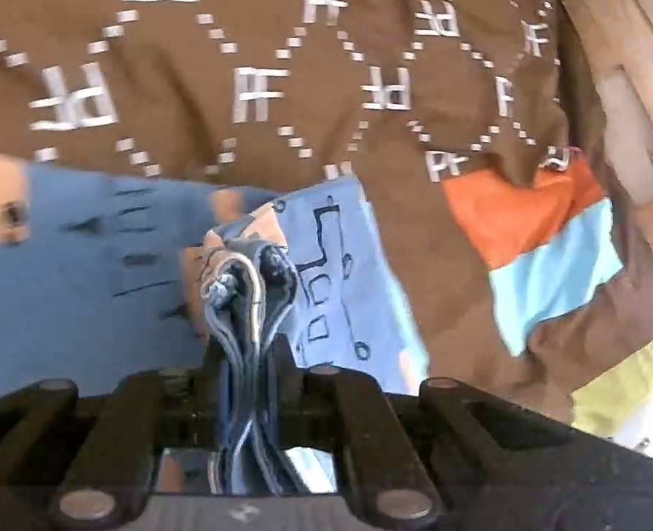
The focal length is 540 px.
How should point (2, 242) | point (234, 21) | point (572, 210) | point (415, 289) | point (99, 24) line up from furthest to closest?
point (572, 210), point (415, 289), point (234, 21), point (99, 24), point (2, 242)

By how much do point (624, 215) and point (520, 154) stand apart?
0.137 meters

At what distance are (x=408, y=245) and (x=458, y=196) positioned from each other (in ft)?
0.219

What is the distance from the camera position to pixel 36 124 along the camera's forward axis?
178 millimetres

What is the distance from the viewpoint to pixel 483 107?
1.132 ft

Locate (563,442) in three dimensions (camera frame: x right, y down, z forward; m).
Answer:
(0.039, 0.029, 0.079)

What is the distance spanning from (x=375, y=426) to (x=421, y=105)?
0.285 metres

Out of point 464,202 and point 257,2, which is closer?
point 257,2

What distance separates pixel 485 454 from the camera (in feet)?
0.249

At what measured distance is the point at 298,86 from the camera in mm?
277

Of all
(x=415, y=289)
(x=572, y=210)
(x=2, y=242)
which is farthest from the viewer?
(x=572, y=210)

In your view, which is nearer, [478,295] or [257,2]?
[257,2]

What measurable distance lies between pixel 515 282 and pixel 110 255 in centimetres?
28.9

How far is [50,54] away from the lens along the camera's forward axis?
17.8 centimetres

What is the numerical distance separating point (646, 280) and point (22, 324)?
44.6cm

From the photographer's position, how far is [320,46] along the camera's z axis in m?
0.282

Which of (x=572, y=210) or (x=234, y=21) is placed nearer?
(x=234, y=21)

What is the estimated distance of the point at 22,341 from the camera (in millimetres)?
162

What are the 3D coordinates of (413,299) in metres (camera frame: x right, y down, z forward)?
(0.051, 0.020, 0.316)

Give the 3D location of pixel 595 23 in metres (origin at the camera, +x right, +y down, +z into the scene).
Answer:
(0.310, -0.255, 0.504)

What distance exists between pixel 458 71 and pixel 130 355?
0.893 feet

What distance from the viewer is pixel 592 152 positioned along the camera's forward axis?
41.3 cm

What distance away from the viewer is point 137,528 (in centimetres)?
5.7
